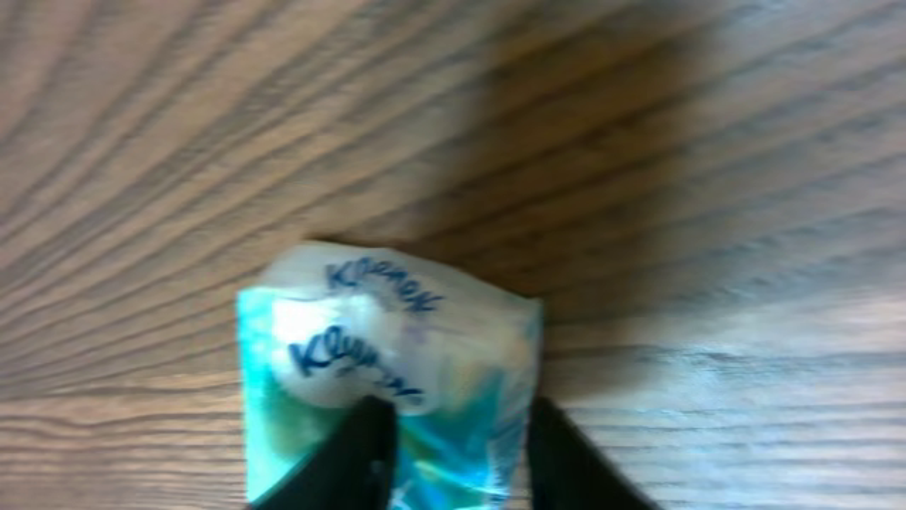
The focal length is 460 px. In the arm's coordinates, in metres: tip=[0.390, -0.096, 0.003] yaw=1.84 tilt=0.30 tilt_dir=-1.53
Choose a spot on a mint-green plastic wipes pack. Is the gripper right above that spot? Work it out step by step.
Mint-green plastic wipes pack: at (370, 320)
Going straight down, the gripper lands at: (449, 418)
Error right in the picture ≈ -0.013 m
Error up in the picture ≈ 0.024 m
Picture right, in the arm's axes = (cos(yaw), sin(yaw)) = (cos(1.84), sin(1.84)) = (-0.266, 0.964)
Picture up, in the arm's axes = (-sin(yaw), cos(yaw)) = (-0.964, -0.266)
Move = error right × picture right + error up × picture up = -0.013 × (-0.266, 0.964) + 0.024 × (-0.964, -0.266) = (-0.020, -0.019) m
Target = tip + move = (0.390, -0.096) + (-0.020, -0.019) = (0.370, -0.115) m
Distance to move = √((-0.020)² + (-0.019)²) = 0.028 m
Lined up (within 0.02 m)? 0.028 ≥ 0.02, so no
